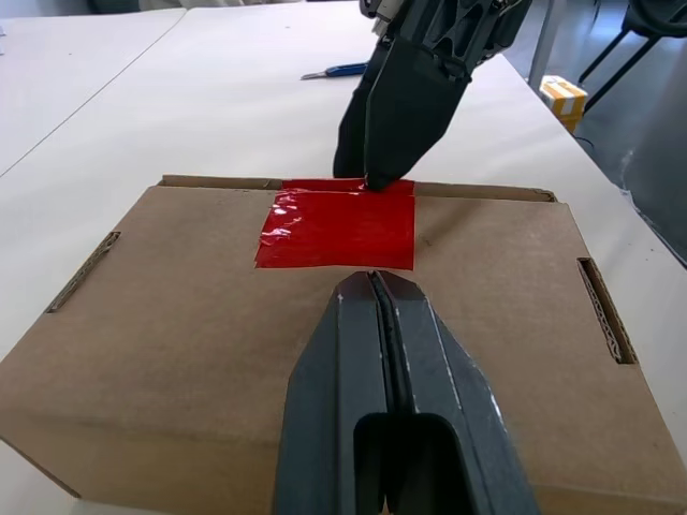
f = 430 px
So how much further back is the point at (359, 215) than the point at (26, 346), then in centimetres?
The gap is 3.5 cm.
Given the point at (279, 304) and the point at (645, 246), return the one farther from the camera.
The point at (645, 246) is deeper.
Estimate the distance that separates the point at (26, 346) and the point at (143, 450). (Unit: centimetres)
3.9 cm
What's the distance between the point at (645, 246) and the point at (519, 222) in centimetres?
About 15.1 cm, straight-line.
